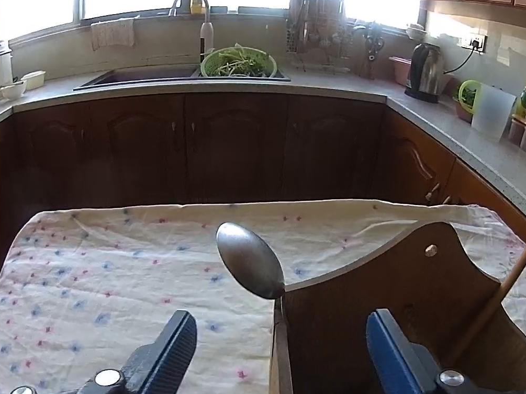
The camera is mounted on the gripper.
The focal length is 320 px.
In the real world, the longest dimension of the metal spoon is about 0.036 meters.
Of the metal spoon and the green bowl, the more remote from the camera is the green bowl.
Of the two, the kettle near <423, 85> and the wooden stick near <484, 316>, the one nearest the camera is the wooden stick.
